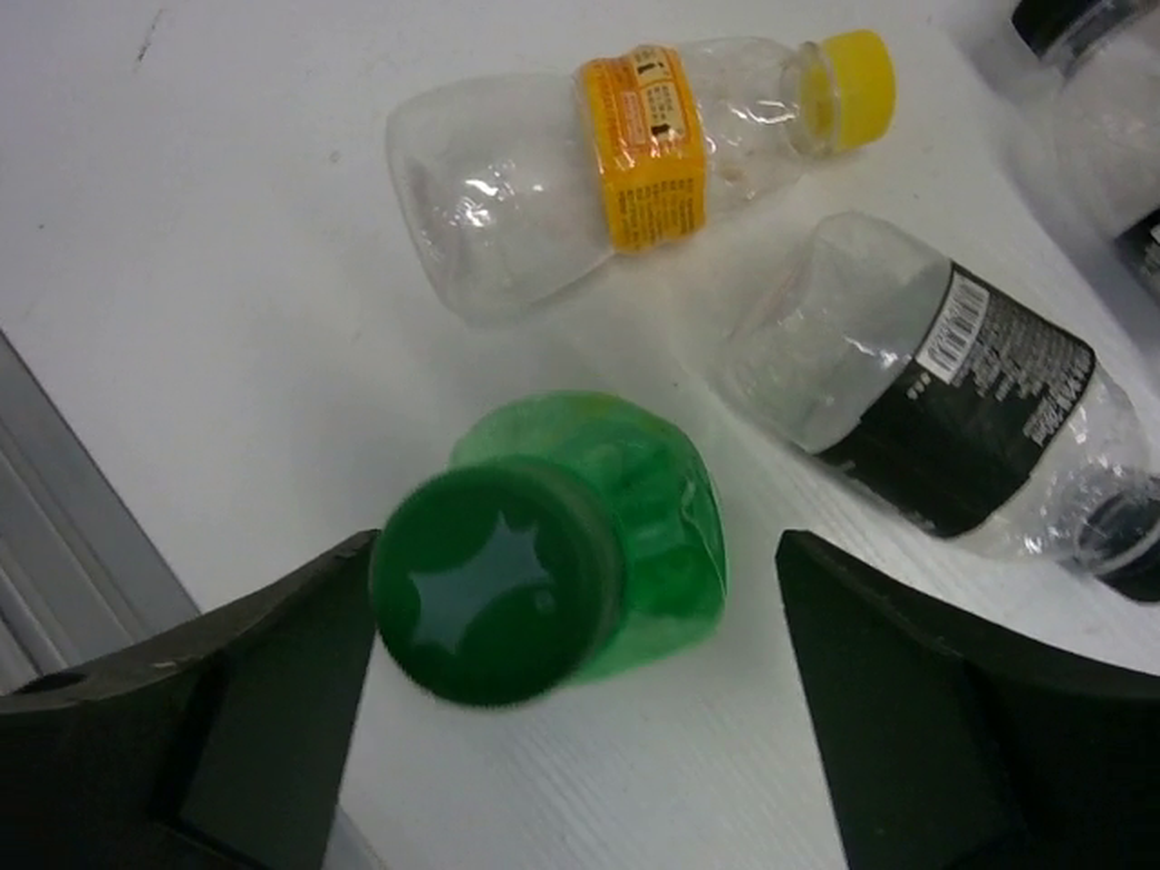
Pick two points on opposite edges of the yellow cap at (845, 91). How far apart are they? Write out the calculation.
Actual span ≈ 2.7 cm
Opposite edges: (802, 91), (894, 91)
Span in the image = 894 - 802 = 92 px
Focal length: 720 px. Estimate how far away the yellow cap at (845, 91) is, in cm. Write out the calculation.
Distance = focal length × actual span / span in the image = 720 × 2.7 / 92 = 21.1 cm
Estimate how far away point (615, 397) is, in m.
0.232
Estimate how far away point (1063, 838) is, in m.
0.062
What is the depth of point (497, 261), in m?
0.218
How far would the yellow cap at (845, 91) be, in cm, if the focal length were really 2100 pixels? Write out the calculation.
Distance = focal length × actual span / span in the image = 2100 × 2.7 / 92 = 61.6 cm
